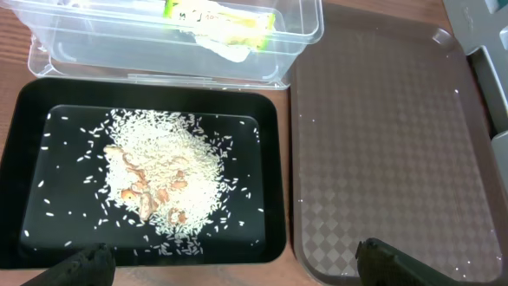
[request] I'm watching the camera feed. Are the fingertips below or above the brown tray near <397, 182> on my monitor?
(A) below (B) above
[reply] (A) below
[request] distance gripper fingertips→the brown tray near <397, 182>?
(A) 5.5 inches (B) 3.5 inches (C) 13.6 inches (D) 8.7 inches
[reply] (C) 13.6 inches
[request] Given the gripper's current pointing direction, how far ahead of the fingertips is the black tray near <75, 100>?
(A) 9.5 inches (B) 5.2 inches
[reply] (A) 9.5 inches
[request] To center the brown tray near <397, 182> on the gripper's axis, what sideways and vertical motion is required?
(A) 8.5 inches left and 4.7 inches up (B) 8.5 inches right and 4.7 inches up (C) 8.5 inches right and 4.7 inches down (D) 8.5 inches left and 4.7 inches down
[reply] (C) 8.5 inches right and 4.7 inches down
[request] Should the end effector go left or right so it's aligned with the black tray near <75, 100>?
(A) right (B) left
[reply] (B) left
